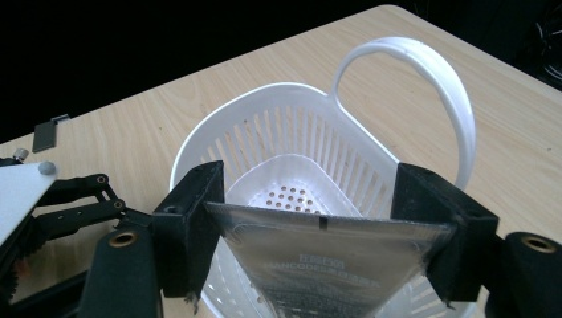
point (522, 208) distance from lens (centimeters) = 23.7
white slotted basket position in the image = (265, 133)
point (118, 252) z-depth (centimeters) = 6.0
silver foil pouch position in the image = (332, 255)
